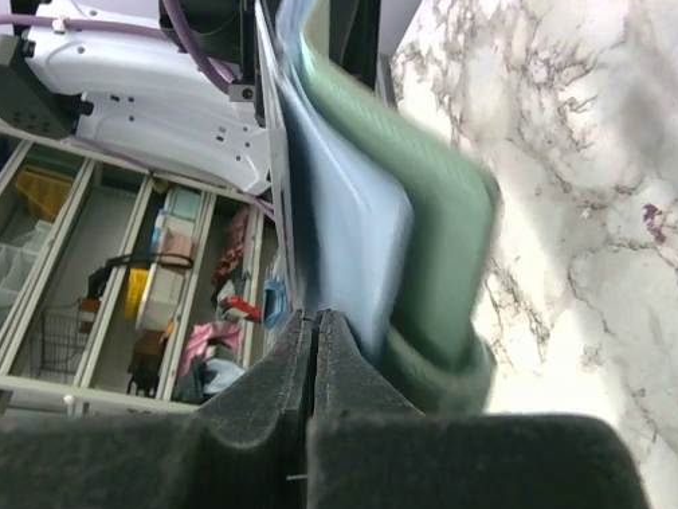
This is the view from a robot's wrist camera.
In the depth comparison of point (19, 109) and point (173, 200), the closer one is point (19, 109).
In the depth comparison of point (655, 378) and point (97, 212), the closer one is point (655, 378).
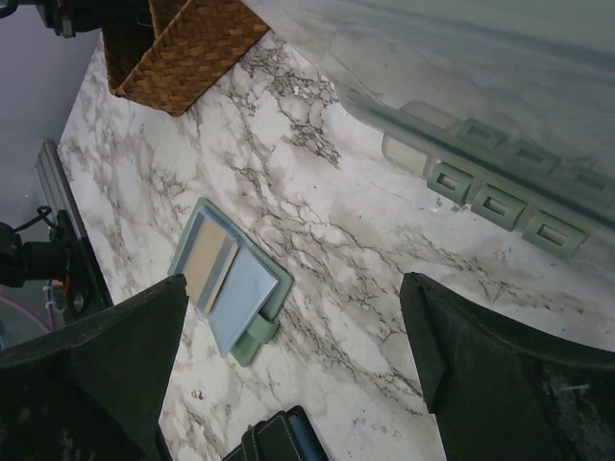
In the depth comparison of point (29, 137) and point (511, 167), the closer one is point (511, 167).
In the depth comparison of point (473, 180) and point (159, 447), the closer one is point (473, 180).
